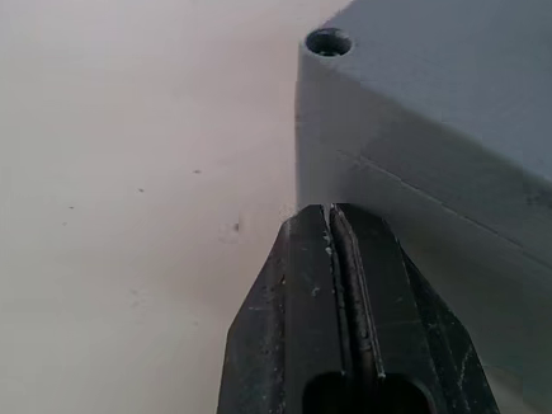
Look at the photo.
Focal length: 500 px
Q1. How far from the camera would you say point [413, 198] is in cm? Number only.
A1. 8.1

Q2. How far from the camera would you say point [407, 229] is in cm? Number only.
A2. 8.6

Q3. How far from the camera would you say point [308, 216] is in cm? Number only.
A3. 9.0

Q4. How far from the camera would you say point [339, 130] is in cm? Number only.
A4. 8.2

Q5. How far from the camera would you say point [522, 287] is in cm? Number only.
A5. 7.7

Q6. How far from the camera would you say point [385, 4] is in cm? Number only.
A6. 8.5

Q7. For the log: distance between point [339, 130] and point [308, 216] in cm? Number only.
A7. 1.7

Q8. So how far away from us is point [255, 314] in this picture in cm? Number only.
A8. 7.0

